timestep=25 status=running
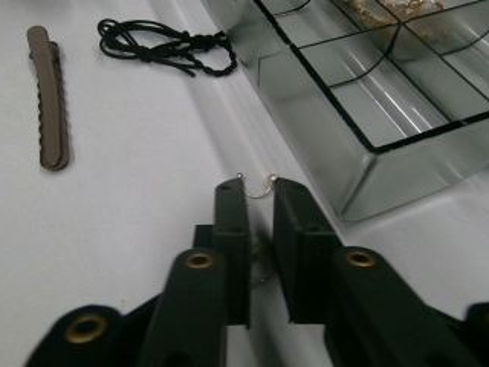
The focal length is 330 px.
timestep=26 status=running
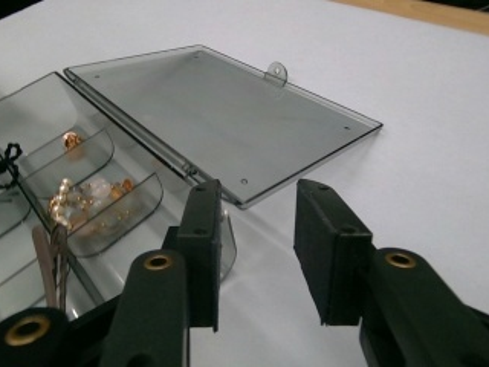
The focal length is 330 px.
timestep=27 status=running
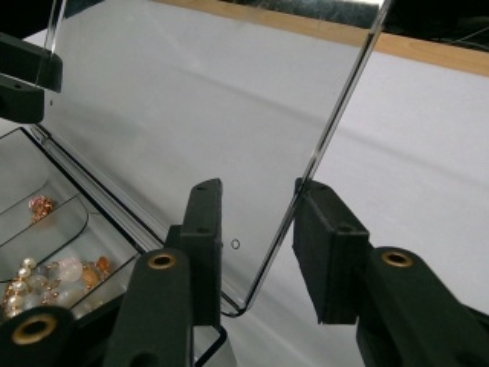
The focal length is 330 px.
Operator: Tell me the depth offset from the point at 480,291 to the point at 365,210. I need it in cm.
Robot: 3.5 cm.
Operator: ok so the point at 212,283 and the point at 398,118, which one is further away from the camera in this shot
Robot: The point at 398,118.
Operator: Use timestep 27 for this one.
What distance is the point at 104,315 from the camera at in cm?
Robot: 5.9 cm.
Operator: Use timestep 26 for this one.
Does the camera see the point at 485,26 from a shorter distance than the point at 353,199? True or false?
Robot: False.
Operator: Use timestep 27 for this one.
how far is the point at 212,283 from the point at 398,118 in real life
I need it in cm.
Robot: 20.4 cm.
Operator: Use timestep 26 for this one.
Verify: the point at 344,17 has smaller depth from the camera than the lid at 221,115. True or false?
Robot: False.
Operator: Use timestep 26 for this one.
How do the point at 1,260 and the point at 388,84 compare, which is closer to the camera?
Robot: The point at 1,260.
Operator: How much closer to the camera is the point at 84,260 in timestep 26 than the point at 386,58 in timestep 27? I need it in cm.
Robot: 11.4 cm.
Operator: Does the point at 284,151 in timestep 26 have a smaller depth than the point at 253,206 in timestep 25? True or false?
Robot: False.
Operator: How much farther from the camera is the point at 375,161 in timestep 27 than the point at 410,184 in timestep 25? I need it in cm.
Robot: 10.5 cm.
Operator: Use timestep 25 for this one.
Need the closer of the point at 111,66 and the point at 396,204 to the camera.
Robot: The point at 396,204.
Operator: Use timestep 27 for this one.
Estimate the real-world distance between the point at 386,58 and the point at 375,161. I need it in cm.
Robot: 12.6 cm.
